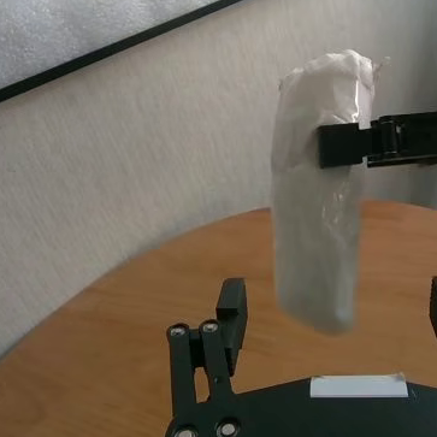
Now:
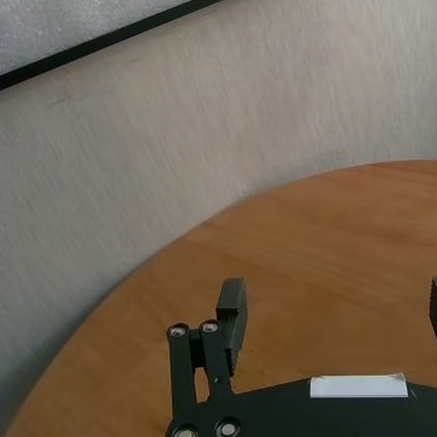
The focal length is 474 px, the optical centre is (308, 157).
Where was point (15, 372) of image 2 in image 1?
out of view
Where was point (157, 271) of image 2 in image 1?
[33, 348]
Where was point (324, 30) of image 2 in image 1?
[197, 87]
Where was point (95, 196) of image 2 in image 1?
out of view
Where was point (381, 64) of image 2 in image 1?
[257, 114]
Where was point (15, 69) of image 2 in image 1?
out of view
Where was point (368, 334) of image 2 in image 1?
[253, 375]
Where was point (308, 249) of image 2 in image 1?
[194, 301]
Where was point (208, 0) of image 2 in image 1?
[73, 66]
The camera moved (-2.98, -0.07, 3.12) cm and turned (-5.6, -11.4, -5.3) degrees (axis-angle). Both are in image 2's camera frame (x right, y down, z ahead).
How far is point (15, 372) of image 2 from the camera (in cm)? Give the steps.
Same point in image 1: out of view, so can't triangulate
Estimated depth ≈ 49.0 cm
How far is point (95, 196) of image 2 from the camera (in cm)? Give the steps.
Same point in image 1: out of view, so can't triangulate
Estimated depth ≈ 49.5 cm
